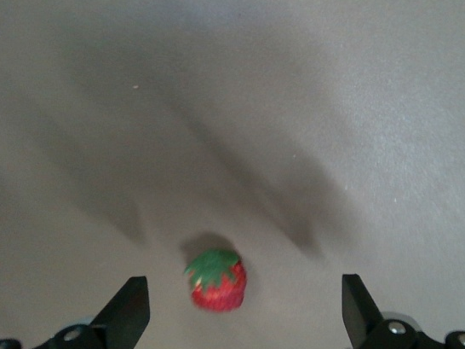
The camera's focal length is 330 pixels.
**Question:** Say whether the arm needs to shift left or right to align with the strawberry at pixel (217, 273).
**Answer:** left

